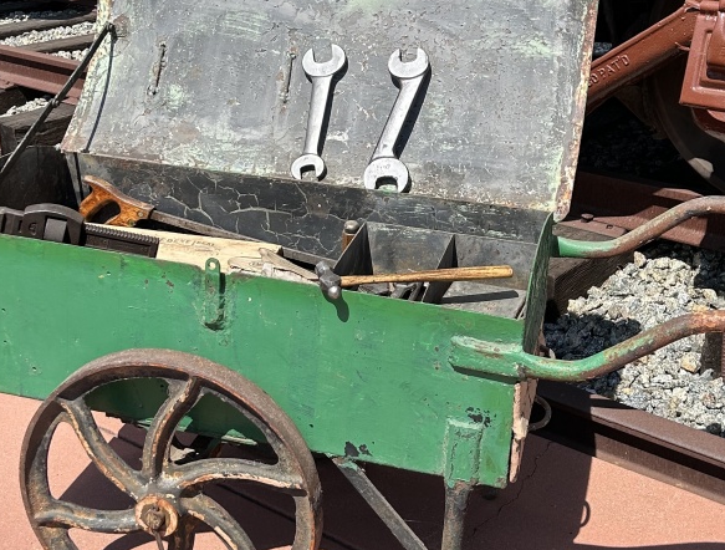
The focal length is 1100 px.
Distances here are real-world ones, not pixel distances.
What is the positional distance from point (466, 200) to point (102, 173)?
4.21 ft

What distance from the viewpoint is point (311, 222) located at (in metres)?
3.76

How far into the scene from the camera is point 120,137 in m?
3.88

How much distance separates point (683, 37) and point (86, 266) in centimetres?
259

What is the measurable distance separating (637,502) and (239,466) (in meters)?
1.47

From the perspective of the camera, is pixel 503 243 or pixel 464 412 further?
pixel 503 243

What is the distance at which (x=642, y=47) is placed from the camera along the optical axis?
4.36 metres

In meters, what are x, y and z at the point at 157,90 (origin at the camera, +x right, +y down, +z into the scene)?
(-0.73, -0.66, 3.94)

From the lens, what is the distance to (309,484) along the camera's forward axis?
8.97 feet

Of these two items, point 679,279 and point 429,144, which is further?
point 679,279

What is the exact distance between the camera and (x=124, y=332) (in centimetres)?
291

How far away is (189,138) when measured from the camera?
153 inches

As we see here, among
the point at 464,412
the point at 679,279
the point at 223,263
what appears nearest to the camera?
the point at 464,412

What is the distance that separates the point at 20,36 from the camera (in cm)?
826

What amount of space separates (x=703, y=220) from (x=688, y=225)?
0.23ft

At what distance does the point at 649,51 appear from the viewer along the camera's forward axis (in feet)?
14.3

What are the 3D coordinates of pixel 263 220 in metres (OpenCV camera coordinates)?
(-0.35, -0.19, 3.84)

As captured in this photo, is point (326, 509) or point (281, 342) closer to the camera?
point (281, 342)

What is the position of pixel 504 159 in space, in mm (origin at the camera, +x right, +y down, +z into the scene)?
(469, -380, 3621)

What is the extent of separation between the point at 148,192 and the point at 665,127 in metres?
2.50

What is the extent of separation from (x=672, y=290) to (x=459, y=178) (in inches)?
59.2

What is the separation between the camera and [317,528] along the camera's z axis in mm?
2764

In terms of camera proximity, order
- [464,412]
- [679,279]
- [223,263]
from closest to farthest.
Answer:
[464,412] → [223,263] → [679,279]
